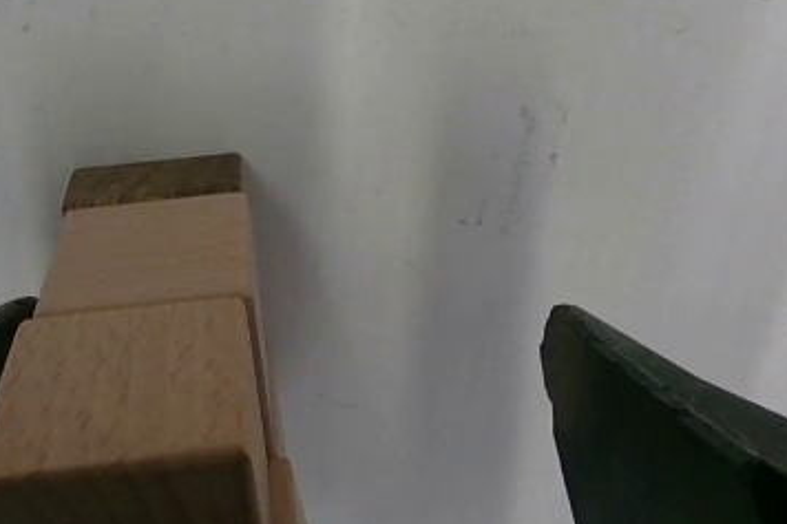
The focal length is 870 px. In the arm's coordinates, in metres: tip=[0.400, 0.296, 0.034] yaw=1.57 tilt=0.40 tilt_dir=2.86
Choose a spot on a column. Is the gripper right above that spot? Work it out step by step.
Column: at (153, 441)
Where the gripper would land: (285, 261)
Offset right in the image ≈ -0.018 m
Offset up in the image ≈ 0.022 m (measured in the arm's xy plane; from this camera angle, the point appears below the landing spot)
Image right, in the arm's axes = (cos(yaw), sin(yaw)) = (cos(1.57), sin(1.57)) = (0.001, 1.000)
Image up, in the arm's axes = (-sin(yaw), cos(yaw)) = (-1.000, 0.001)
Move = offset right × image right + offset up × image up = -0.018 × (0.001, 1.000) + 0.022 × (-1.000, 0.001) = (-0.022, -0.018) m
New position = tip + move = (0.400, 0.296) + (-0.022, -0.018) = (0.378, 0.278) m
Length of the move = √((-0.022)² + (-0.018)²) = 0.028 m
Lined up (within 0.02 m)? 0.028 ≥ 0.02, so no
